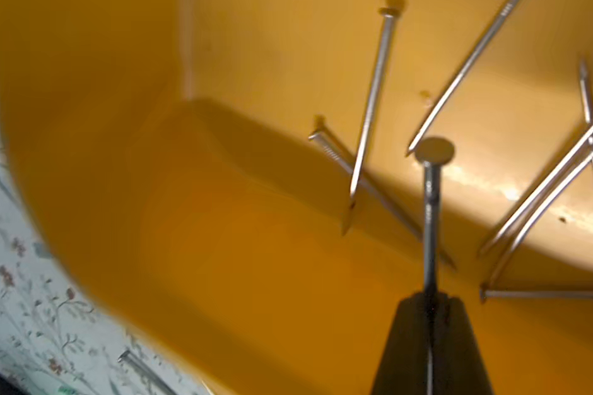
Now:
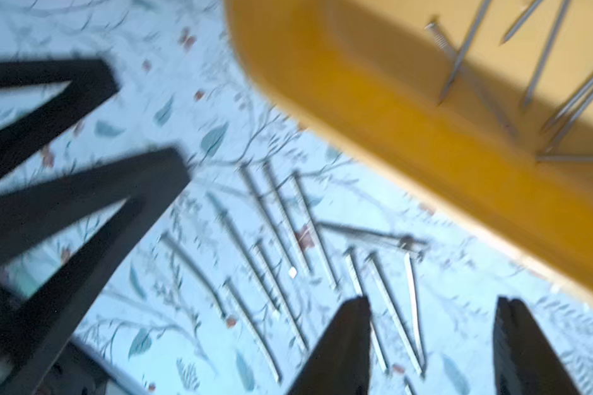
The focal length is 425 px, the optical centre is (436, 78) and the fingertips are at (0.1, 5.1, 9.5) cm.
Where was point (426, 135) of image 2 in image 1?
[338, 272]
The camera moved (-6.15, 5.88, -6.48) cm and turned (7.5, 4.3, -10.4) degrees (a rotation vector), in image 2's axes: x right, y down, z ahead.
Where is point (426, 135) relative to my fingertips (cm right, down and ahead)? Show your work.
Match in image 1: (338, 272)
Lens distortion: small
With the camera's turn undone = (338, 272) rotated by (-7.5, -4.3, 10.4) degrees = (253, 323)
Shift in y = 323 - 135 = 188 px
Pixels from centre = 323 - 78 = 245 px
Depth = (focal length * move down - pixels from centre * move ahead) / shift = (425 * 5.88 - 245 * (-6.48)) / 188 = (2499 - (-1587.6)) / 188 = 4086.6 / 188 = 21.7 cm
Right of the camera ~ -0.5 cm
Down from the camera ~ 2.7 cm
Offset = (right, down, depth) - fingertips = (-0.5, 2.7, 21.7) - (0.1, 5.1, 9.5) = (-0.6, -2.4, 12.2) cm
Between the fingers? no
